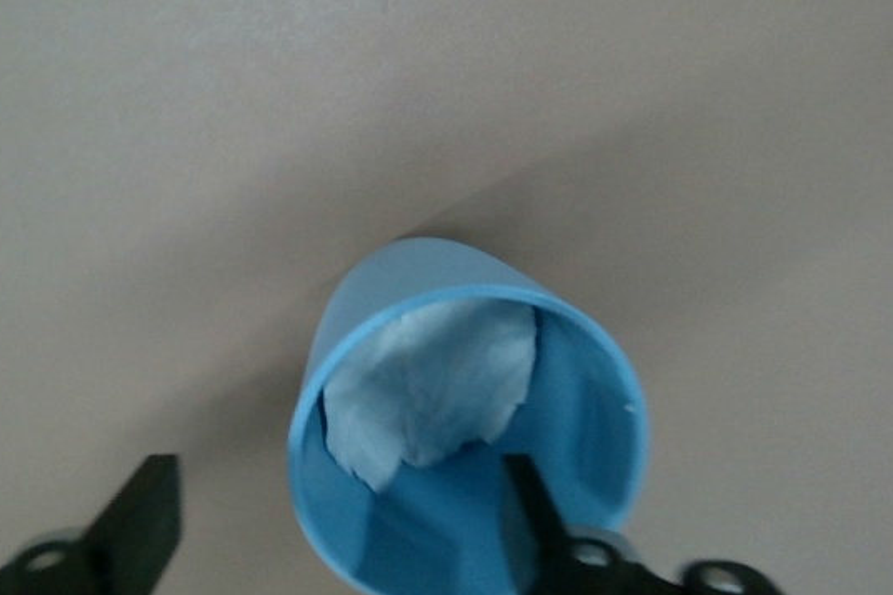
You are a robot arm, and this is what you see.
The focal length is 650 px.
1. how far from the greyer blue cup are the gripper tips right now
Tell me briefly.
That's about 29 mm.
